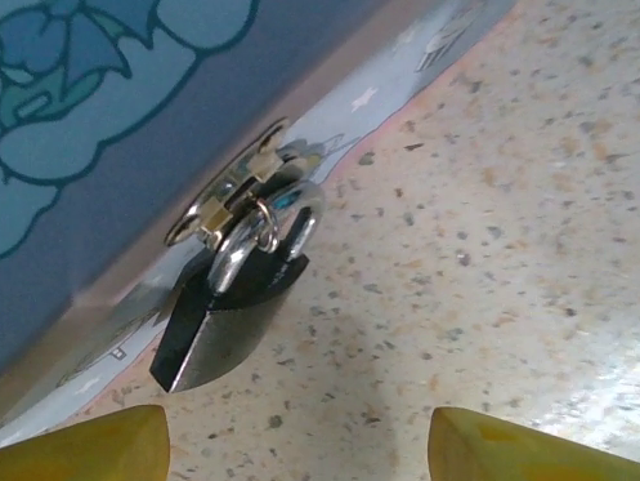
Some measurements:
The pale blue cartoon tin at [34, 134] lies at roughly 57 millimetres from the camera.
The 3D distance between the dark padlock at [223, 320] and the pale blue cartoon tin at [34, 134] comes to 48 millimetres.
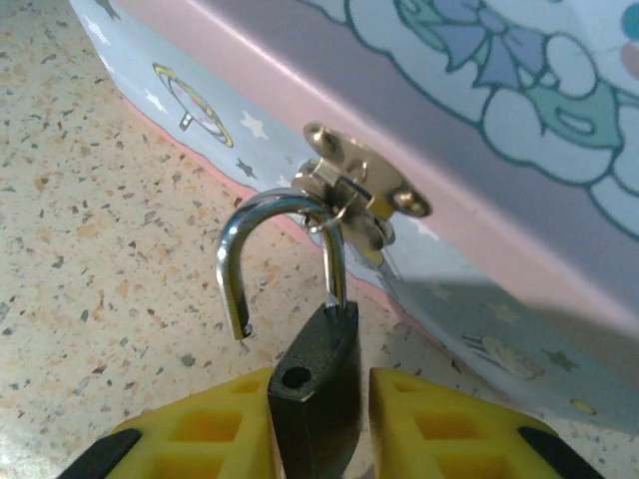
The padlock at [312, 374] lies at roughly 77 millimetres from the camera.
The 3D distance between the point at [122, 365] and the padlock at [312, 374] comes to 60 millimetres.
